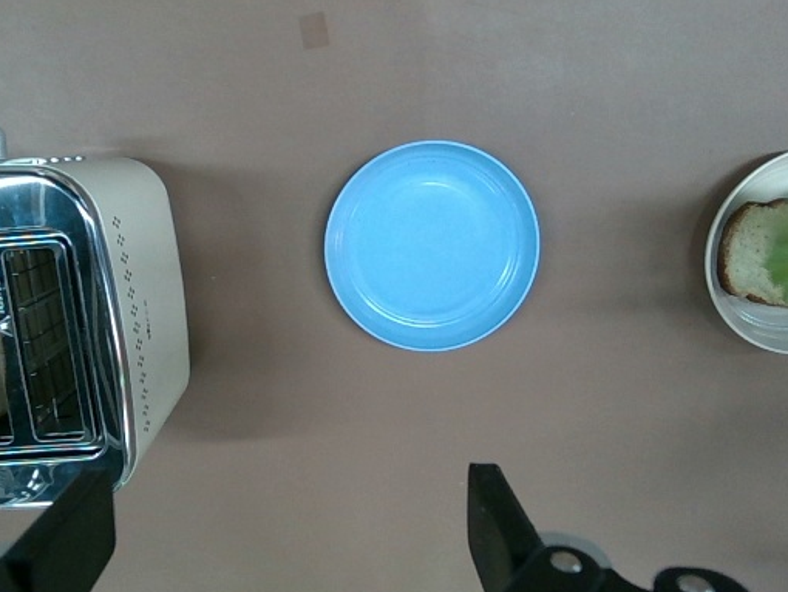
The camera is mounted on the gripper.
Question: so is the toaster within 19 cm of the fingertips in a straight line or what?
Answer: no

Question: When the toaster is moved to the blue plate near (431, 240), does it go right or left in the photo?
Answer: right

